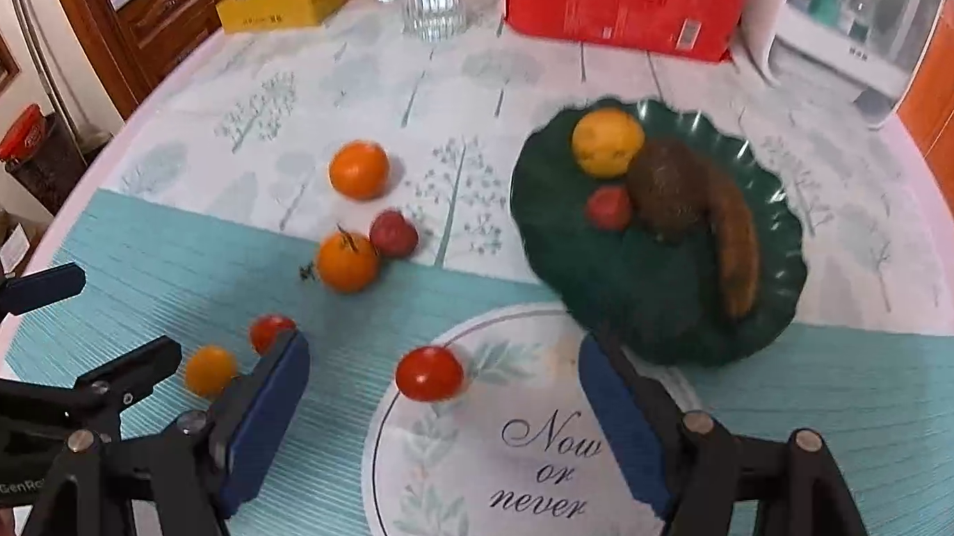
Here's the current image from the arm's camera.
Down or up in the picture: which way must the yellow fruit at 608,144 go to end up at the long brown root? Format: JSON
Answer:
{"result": "down"}
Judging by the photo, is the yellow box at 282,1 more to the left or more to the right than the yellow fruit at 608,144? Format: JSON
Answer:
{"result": "left"}
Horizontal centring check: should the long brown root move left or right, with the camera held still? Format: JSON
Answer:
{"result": "left"}
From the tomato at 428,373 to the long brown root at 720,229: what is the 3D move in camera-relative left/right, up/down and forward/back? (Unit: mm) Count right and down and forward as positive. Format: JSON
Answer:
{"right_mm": 200, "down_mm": -76, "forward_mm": 32}
